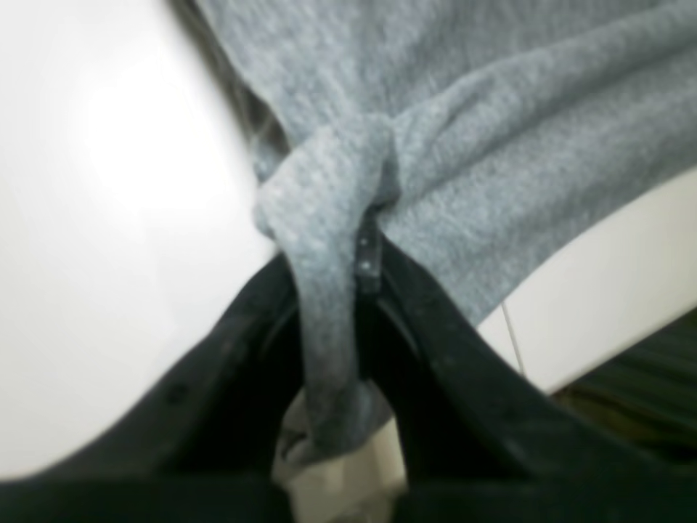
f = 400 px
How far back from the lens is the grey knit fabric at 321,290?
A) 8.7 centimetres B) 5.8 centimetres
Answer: A) 8.7 centimetres
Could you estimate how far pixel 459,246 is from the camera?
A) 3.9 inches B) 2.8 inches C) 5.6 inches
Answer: C) 5.6 inches
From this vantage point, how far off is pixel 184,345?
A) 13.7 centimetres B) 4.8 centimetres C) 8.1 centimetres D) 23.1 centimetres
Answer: A) 13.7 centimetres
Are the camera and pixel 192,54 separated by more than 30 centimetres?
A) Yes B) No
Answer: B) No
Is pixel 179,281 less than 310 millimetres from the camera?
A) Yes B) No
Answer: A) Yes
